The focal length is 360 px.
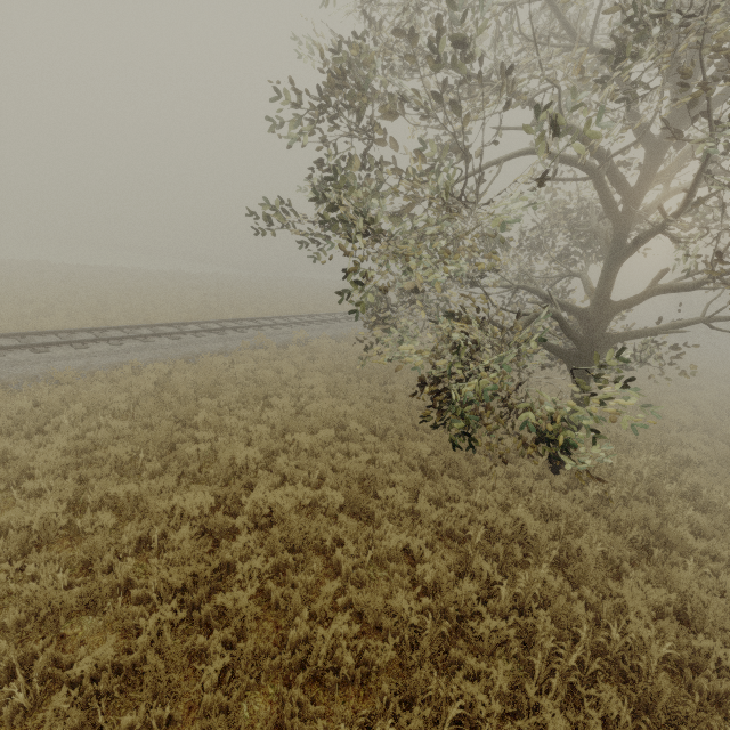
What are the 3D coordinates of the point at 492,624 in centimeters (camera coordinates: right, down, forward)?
(167, 340, 478)

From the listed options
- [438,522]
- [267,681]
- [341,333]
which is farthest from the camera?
[341,333]

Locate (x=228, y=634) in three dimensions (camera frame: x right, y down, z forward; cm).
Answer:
(-173, 342, 463)

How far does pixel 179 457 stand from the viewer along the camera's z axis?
7.92m

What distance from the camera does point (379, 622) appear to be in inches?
204

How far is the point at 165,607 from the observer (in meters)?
4.57

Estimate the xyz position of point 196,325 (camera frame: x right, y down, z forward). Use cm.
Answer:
(-817, -191, 1772)

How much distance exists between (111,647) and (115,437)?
513 centimetres

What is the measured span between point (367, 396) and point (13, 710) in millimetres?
10238

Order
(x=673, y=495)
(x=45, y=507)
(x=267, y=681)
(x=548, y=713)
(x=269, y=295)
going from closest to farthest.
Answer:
(x=548, y=713)
(x=267, y=681)
(x=45, y=507)
(x=673, y=495)
(x=269, y=295)

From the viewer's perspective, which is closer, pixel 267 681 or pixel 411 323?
pixel 267 681

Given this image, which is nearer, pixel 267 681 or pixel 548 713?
pixel 548 713

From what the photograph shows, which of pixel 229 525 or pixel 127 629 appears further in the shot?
pixel 229 525

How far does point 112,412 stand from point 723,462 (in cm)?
1856

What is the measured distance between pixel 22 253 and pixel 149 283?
28.0 meters

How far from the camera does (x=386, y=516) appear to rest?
719 cm

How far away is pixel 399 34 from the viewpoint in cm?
584

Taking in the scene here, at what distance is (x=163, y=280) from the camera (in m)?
32.0

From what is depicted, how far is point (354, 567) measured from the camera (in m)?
5.99

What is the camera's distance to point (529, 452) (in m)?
5.63

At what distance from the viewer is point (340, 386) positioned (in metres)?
12.7

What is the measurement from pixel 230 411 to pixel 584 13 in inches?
531
